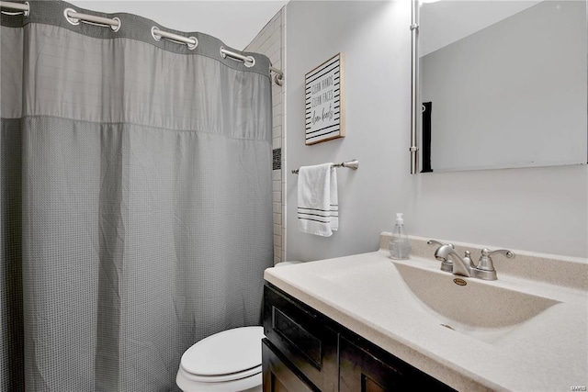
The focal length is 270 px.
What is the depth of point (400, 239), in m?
0.953
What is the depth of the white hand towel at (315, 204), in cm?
128.2
